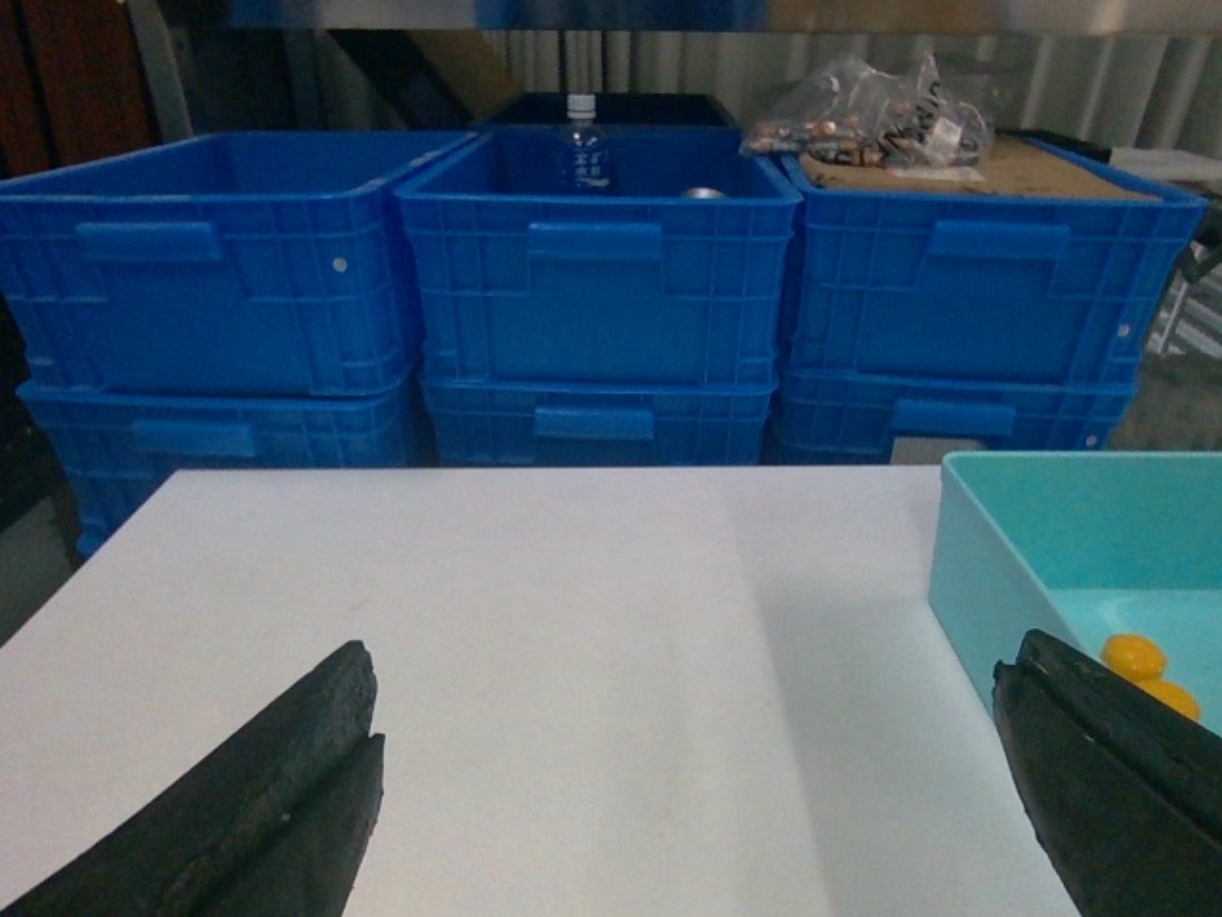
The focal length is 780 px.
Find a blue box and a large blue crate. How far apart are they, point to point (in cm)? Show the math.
Blue box: at (905, 285), depth ≈ 63.9 cm
Large blue crate: at (646, 285), depth ≈ 60.8 cm
Difference in the image plane ≈ 21.6 cm
Depth difference = 63.9 - 60.8 = 3.1 cm
Distance = √(difference in the image plane² + depth difference²) = √(21.6² + 3.1²) = 21.8 cm
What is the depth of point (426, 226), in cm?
58.9
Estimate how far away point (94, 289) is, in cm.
57.7
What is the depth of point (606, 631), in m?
0.465
